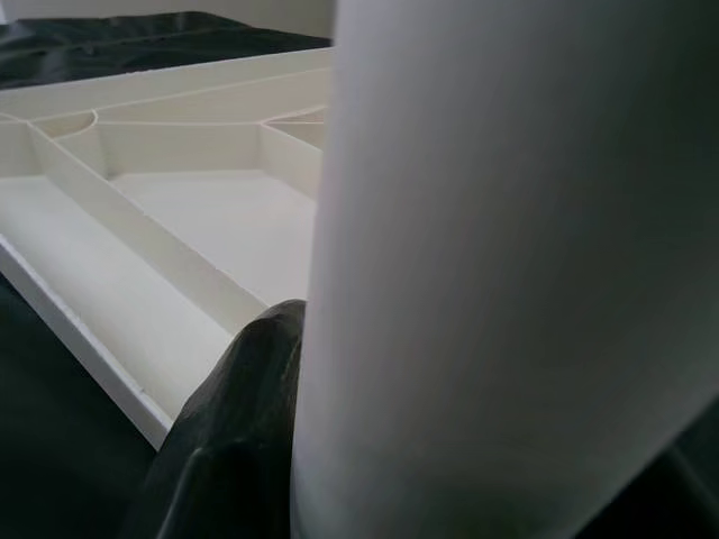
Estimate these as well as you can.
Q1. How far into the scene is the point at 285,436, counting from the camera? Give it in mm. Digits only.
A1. 58

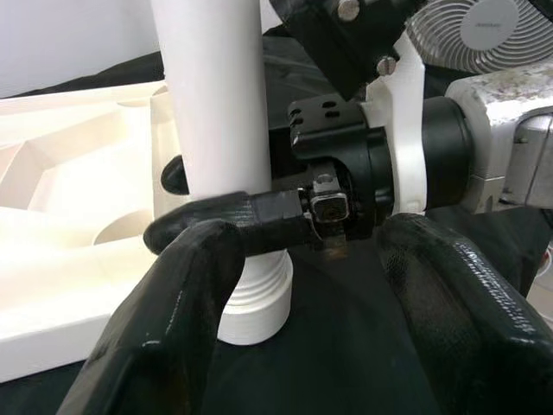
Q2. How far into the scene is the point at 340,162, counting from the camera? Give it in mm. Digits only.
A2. 134

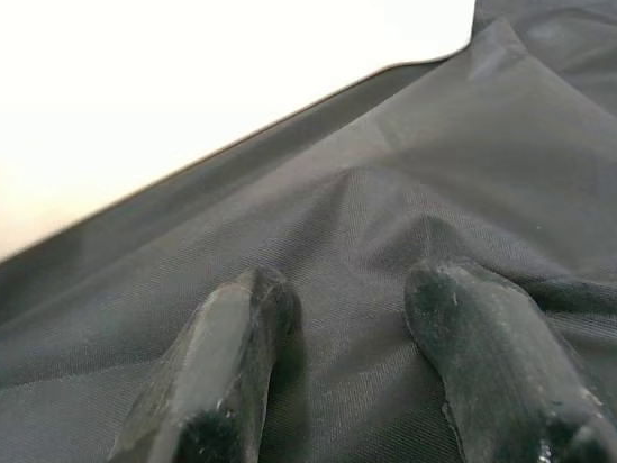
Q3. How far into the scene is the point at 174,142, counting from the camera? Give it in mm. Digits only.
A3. 153

